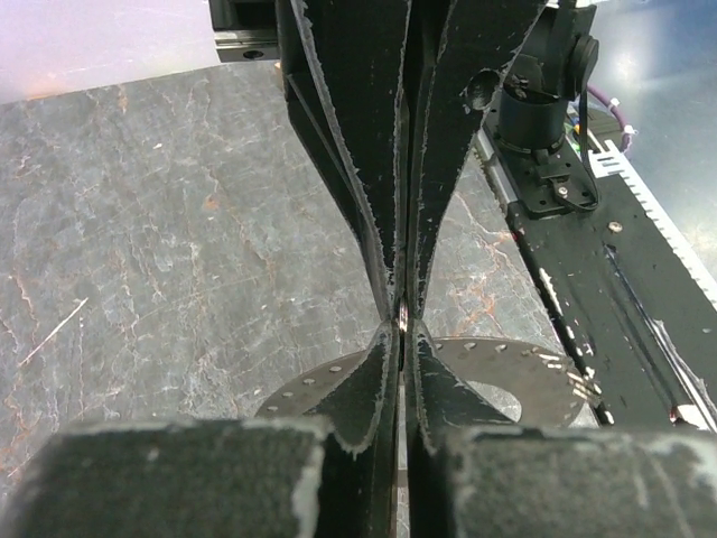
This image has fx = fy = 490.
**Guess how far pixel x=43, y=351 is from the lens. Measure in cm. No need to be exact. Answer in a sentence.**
Looking through the camera, pixel x=43, y=351 is about 41 centimeters away.

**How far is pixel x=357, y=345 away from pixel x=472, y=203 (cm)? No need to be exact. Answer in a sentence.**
A straight line from pixel x=357, y=345 to pixel x=472, y=203 would be 17 centimeters long.

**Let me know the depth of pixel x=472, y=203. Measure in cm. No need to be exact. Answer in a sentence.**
The distance between the lens and pixel x=472, y=203 is 44 centimeters.

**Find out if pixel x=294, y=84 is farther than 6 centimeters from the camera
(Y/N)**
Y.

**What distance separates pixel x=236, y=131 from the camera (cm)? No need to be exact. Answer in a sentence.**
The camera is separated from pixel x=236, y=131 by 55 centimeters.

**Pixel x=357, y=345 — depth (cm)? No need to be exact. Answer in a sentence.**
From the look of it, pixel x=357, y=345 is 37 centimeters from the camera.

